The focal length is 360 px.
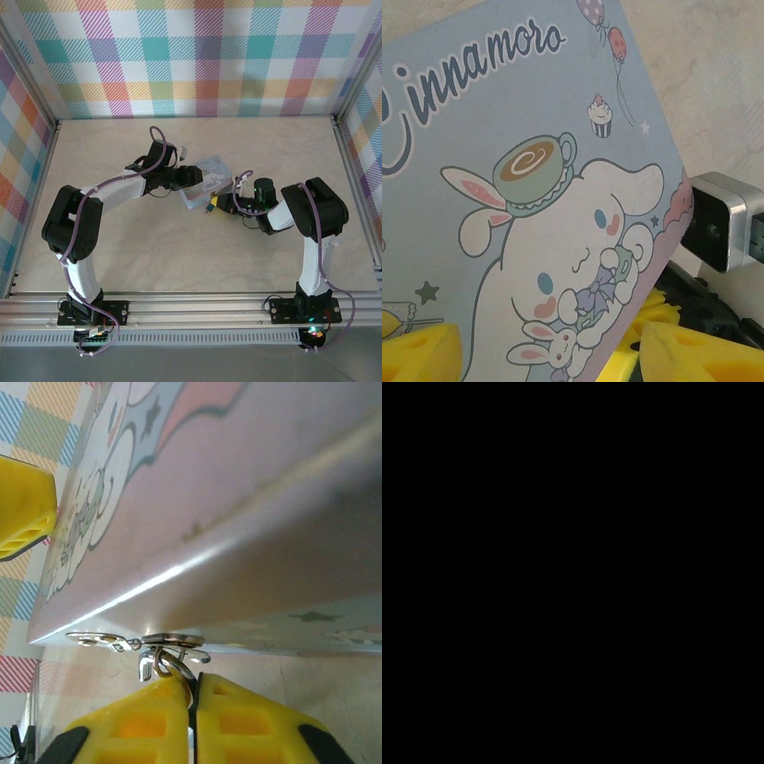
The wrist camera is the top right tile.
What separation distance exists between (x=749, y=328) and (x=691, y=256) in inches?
5.83

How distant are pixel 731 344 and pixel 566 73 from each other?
0.096 m

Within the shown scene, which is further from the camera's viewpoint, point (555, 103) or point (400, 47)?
point (555, 103)

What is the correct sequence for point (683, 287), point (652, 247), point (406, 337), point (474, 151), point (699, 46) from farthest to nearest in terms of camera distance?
point (699, 46)
point (683, 287)
point (652, 247)
point (474, 151)
point (406, 337)

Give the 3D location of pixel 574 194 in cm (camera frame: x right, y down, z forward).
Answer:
(0.1, 0.1, 12.9)

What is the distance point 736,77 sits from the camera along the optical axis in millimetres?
440

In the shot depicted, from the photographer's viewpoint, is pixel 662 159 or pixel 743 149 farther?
pixel 743 149

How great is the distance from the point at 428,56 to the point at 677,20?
1.026ft

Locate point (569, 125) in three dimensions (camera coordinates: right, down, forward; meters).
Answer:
(-0.001, -0.023, 0.128)

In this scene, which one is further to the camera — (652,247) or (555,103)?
(652,247)

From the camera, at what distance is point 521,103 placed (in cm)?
11.4

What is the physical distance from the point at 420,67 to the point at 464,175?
1.18 inches

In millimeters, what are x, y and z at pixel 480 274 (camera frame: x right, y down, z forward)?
(-26, 24, 100)

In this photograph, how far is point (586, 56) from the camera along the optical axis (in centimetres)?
13.6

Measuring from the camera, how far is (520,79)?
11.4cm

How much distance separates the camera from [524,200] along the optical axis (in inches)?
4.44

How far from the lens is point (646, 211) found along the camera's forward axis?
159 millimetres

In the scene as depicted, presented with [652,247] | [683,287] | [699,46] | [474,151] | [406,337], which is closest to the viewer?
[406,337]

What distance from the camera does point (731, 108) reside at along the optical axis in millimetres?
421

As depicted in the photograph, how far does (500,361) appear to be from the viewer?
103mm

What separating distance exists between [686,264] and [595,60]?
24.1cm

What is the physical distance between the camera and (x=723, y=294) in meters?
0.211

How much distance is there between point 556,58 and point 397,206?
0.073 metres
